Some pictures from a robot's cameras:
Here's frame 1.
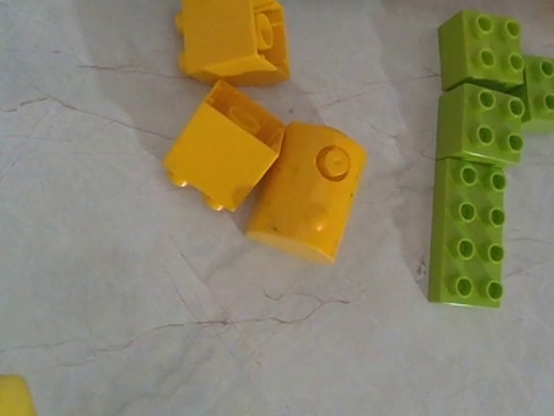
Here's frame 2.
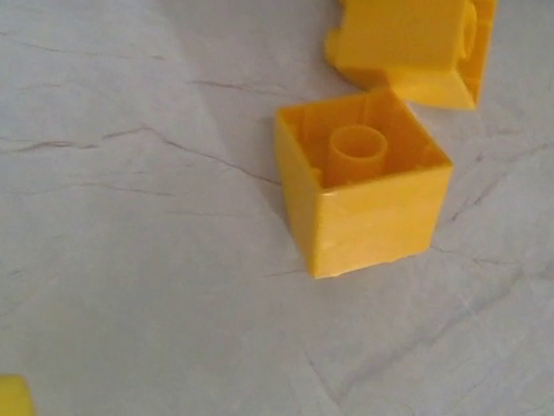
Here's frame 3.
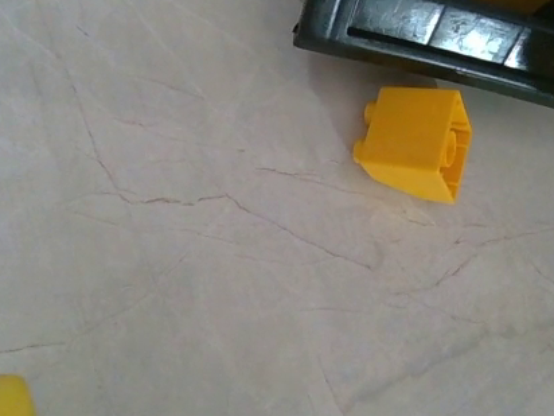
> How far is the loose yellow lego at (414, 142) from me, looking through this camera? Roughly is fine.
7 in
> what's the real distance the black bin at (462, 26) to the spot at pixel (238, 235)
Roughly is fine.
4 in
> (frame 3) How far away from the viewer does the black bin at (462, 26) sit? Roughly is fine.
7 in
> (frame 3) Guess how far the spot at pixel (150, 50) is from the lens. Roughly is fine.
7 in
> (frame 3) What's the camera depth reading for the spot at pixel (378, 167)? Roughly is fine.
7 in
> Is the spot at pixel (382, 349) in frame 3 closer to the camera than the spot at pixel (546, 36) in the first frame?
yep
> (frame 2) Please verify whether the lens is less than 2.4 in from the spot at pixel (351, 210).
nope
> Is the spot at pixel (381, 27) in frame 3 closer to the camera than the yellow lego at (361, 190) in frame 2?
nope
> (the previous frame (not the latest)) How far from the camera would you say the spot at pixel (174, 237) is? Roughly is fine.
5 in
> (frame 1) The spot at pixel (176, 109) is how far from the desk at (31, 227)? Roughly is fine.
3 in
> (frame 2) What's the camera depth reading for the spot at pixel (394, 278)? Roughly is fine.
6 in
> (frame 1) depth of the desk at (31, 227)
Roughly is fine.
7 in
